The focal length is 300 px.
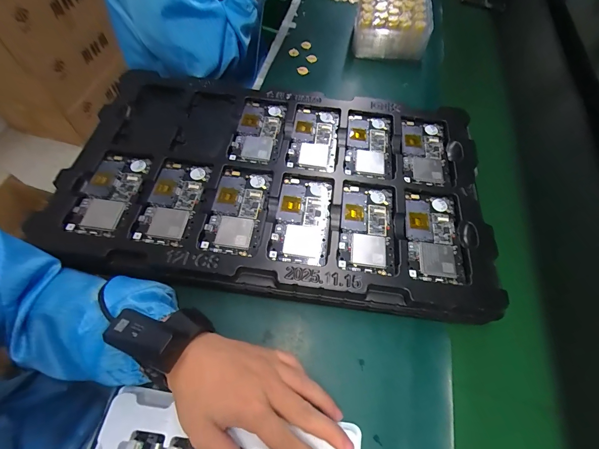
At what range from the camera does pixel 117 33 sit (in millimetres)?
569

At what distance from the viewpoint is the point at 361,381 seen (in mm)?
336

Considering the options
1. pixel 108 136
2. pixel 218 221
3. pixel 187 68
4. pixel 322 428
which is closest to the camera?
pixel 322 428

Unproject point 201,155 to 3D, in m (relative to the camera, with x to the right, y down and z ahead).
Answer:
(-0.139, -0.099, 0.430)

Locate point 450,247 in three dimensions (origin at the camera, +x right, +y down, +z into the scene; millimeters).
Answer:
(186, 28, 375)

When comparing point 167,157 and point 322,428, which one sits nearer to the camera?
point 322,428

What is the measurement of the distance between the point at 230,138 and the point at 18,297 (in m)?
0.30

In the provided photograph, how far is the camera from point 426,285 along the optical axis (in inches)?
13.74

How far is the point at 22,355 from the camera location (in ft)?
0.98

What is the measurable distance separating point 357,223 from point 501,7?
797 mm

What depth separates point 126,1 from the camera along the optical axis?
51.5 centimetres

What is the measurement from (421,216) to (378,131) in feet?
0.51

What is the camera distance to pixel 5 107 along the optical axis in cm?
124.1

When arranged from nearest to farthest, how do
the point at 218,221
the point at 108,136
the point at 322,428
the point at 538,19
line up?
the point at 322,428 → the point at 218,221 → the point at 108,136 → the point at 538,19

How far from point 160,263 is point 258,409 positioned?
0.19 meters

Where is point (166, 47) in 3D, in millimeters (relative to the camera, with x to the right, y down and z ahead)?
(-227, -302, 518)

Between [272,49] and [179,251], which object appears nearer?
[179,251]

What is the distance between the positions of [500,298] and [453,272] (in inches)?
2.10

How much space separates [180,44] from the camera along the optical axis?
489 mm

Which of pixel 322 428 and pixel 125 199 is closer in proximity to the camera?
pixel 322 428

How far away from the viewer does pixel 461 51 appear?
81.1 centimetres

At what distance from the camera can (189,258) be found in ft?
1.13

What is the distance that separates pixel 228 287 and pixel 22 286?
0.662 feet
